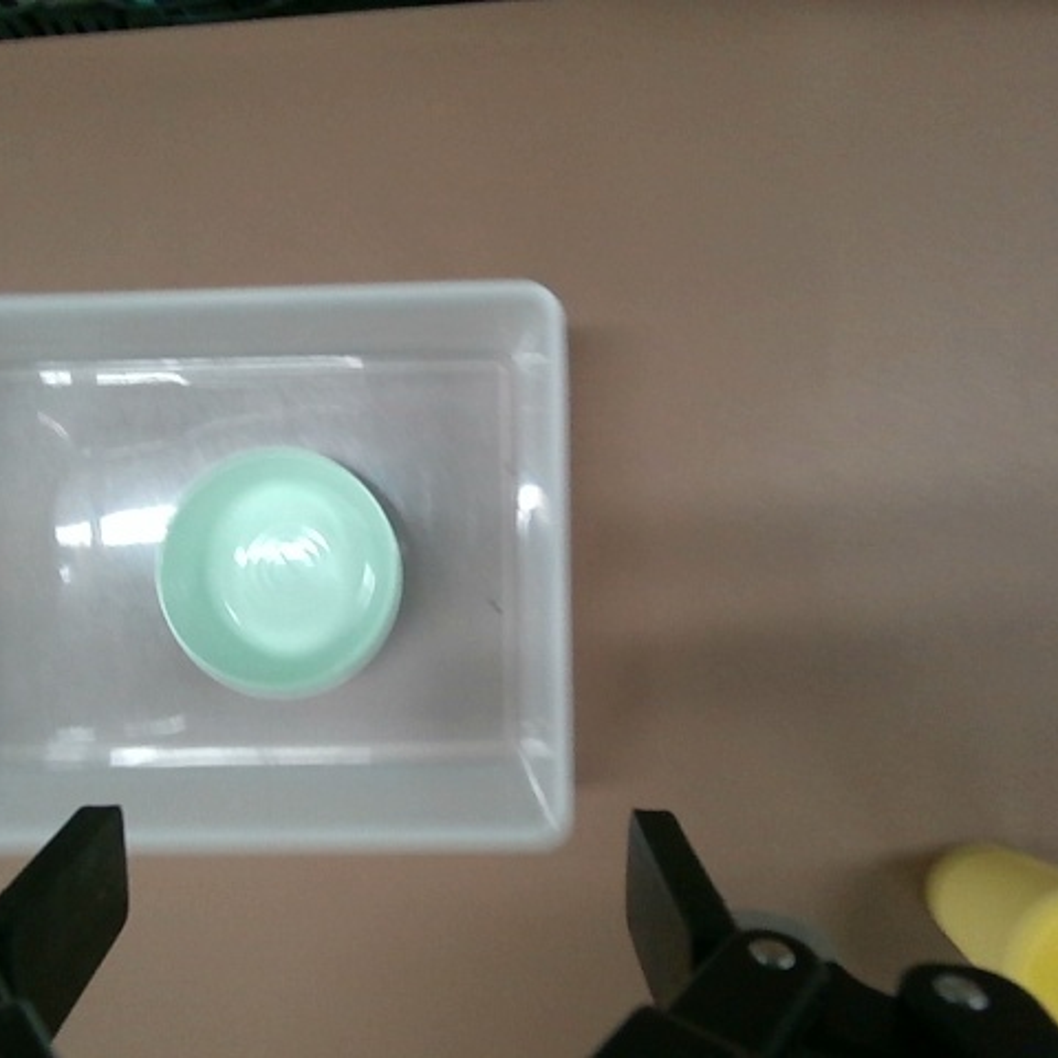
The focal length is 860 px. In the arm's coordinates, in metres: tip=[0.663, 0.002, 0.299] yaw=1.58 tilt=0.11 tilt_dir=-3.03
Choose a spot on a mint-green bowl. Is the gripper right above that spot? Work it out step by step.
Mint-green bowl: at (278, 556)
Spot straight below the gripper: (419, 664)
Offset right in the image ≈ -0.075 m
Offset up in the image ≈ 0.061 m
Image right, in the arm's axes = (cos(yaw), sin(yaw)) = (cos(1.58), sin(1.58)) = (-0.009, 1.000)
Image up, in the arm's axes = (-sin(yaw), cos(yaw)) = (-1.000, -0.009)
Move = offset right × image right + offset up × image up = -0.075 × (-0.009, 1.000) + 0.061 × (-1.000, -0.009) = (-0.060, -0.076) m
Target = tip + move = (0.663, 0.002) + (-0.060, -0.076) = (0.603, -0.074) m
Length of the move = √((-0.060)² + (-0.076)²) = 0.097 m
Lined up (within 0.02 m)? 0.097 ≥ 0.02, so no
